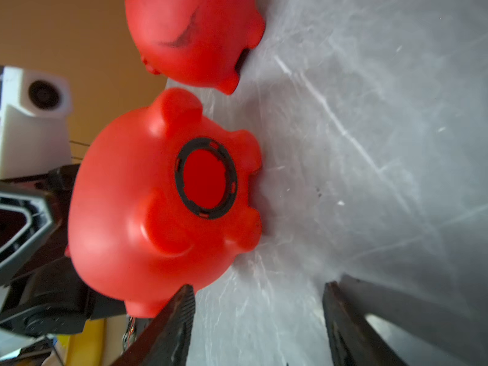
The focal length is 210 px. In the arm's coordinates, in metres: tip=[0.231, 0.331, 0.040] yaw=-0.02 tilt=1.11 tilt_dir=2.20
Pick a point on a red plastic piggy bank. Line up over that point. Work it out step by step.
Red plastic piggy bank: pixel (162, 220)
Where the gripper would land: (299, 290)
Gap right in the image ~ -0.023 m
Gap up in the image ~ 0.031 m
Image right, in the arm's axes = (cos(yaw), sin(yaw)) = (cos(-0.02), sin(-0.02)) = (1.000, -0.020)
Image up, in the arm's axes = (-sin(yaw), cos(yaw)) = (0.020, 1.000)
Move = gap right * image right + gap up * image up = -0.023 * (1.000, -0.020) + 0.031 * (0.020, 1.000) = (-0.022, 0.031) m
New position = tip + move = (0.231, 0.331) + (-0.022, 0.031) = (0.209, 0.362) m
Length of the move = sqrt((-0.022)**2 + 0.031**2) = 0.038 m
Lined up already (within 0.02 m)? 0.038 >= 0.02, so no
